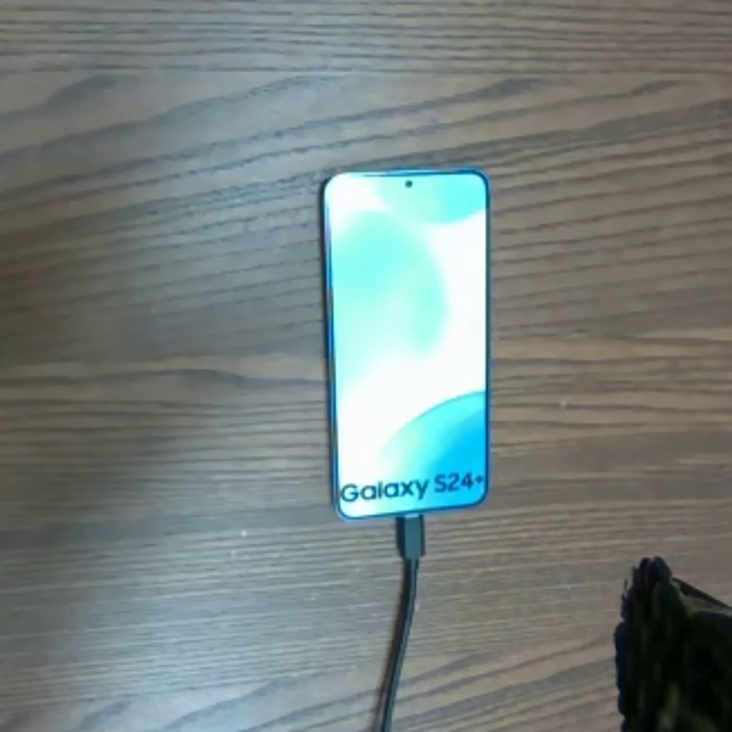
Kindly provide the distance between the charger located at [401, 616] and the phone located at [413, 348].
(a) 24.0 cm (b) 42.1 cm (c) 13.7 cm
c
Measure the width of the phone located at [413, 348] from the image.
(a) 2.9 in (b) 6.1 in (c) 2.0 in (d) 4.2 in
a
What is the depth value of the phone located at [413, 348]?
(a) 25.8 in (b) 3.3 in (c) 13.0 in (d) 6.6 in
c
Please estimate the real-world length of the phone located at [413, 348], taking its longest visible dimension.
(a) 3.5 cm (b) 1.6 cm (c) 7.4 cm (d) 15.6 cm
d
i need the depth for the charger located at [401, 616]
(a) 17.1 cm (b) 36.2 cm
b
